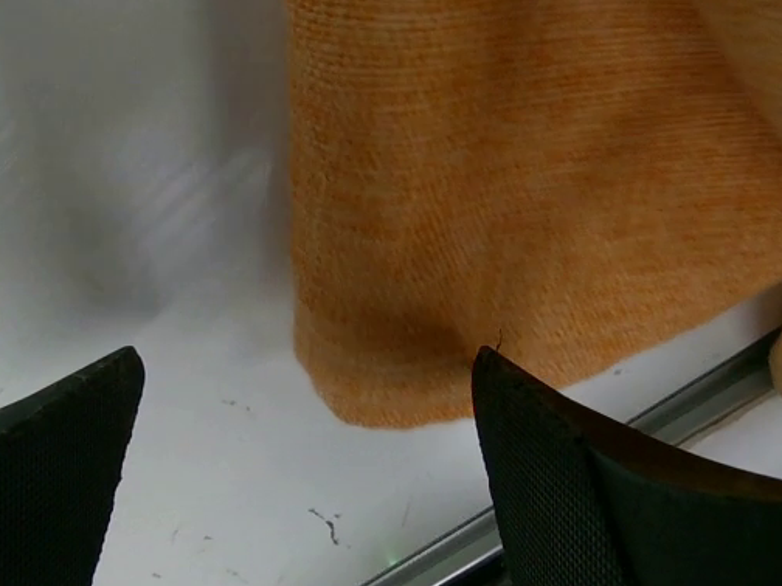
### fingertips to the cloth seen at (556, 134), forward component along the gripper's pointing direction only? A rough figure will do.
4cm.

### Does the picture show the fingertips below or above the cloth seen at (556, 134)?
Below.

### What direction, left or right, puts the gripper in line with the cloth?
Right.

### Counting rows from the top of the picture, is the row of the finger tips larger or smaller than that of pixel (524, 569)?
Smaller.

